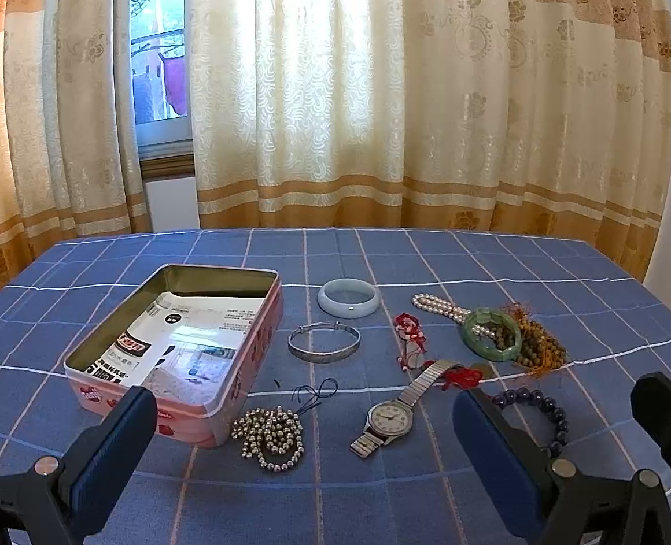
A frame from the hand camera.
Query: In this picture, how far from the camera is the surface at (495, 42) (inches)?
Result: 29.9 inches
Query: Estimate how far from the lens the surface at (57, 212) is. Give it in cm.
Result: 79.4 centimetres
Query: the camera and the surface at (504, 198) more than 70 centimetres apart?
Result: yes
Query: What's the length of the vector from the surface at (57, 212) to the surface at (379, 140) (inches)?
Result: 37.2 inches
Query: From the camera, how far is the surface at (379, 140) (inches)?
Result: 35.6 inches
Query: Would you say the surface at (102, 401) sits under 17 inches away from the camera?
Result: yes
